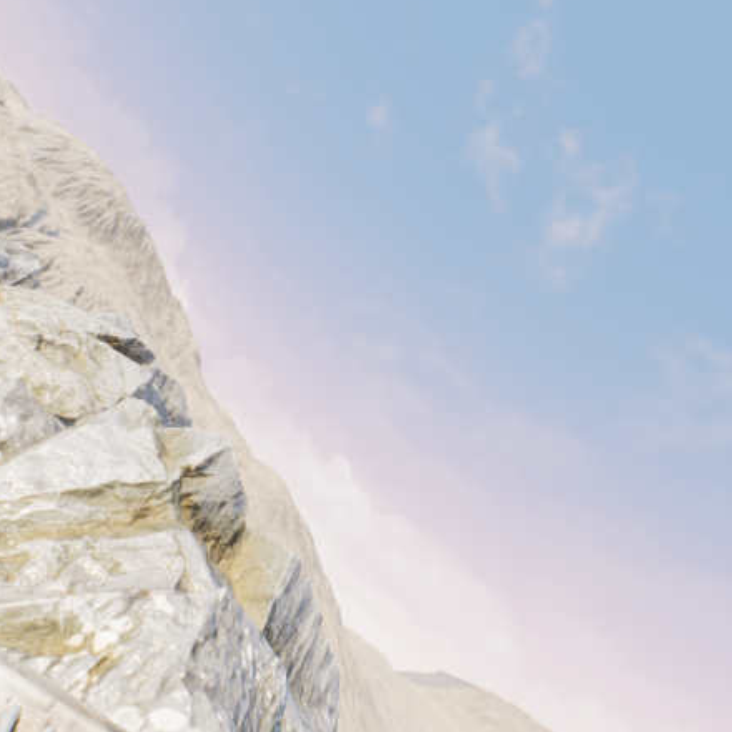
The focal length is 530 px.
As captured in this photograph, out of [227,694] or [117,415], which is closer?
[227,694]

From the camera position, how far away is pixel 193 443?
25.5m

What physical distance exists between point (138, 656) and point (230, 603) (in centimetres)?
380

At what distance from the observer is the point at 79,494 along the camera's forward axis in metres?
20.8

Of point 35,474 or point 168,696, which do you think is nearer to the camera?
point 168,696

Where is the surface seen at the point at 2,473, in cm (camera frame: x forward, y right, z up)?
(1977, -1345, -381)

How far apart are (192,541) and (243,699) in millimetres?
6466

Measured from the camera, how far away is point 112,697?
40.5 feet

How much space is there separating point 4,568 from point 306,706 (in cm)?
1643

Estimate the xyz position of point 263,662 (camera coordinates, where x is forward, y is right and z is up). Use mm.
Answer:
(19152, -3547, -9837)

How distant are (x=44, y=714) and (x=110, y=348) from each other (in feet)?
109

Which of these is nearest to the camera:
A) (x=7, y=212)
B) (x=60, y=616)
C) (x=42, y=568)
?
(x=60, y=616)

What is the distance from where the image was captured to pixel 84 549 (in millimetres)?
19331

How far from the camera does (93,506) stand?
68.6 feet

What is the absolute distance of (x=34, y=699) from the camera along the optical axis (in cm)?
218

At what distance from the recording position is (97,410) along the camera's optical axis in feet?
87.5

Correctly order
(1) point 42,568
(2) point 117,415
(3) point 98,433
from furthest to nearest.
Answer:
(2) point 117,415 → (3) point 98,433 → (1) point 42,568

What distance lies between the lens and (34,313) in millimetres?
28539

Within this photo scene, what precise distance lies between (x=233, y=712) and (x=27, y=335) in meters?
21.6

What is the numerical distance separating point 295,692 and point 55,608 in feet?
56.0

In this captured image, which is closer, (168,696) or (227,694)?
(168,696)

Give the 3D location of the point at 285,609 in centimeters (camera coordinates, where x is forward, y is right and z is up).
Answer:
(2563, -380, -1088)

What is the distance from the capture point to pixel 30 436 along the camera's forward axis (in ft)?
74.3
